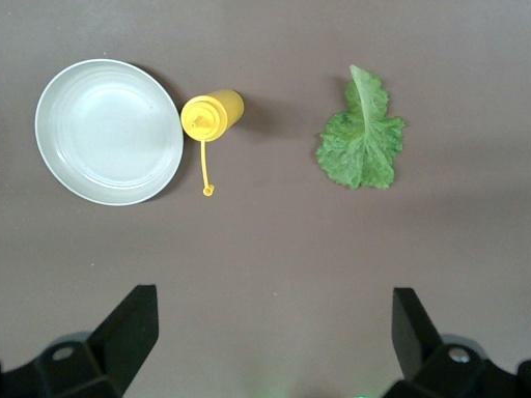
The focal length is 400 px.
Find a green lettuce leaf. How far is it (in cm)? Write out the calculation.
Position in the image: (363, 138)
Edge pixels: (344, 185), (386, 90)
Size in pixels = √((386 - 344)² + (185 - 90)²) = 104 px
Actual size ≈ 14.1 cm
Distance = focal length · actual size / size in pixels = 400 · 14.1 / 104 = 54.2 cm
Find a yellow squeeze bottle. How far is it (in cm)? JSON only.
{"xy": [213, 116], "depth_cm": 39.9}
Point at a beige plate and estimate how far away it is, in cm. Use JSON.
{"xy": [108, 130], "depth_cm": 54.9}
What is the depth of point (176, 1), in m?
0.52
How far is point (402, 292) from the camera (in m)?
0.14
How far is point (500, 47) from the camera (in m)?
0.53
